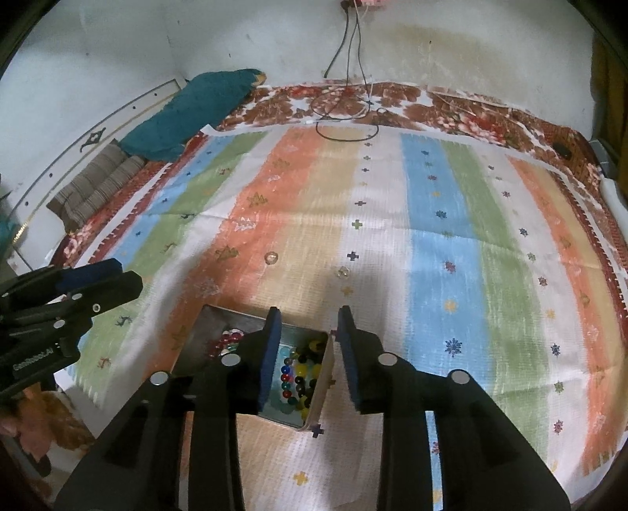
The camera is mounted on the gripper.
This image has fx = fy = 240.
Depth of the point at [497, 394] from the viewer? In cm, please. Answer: That's 18.0 cm.
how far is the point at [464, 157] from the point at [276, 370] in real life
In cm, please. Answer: Around 61.8 cm.
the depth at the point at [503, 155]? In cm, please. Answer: It's 49.1 cm away.
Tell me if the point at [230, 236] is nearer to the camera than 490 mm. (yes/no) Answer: Yes
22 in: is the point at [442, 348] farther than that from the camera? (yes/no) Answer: No
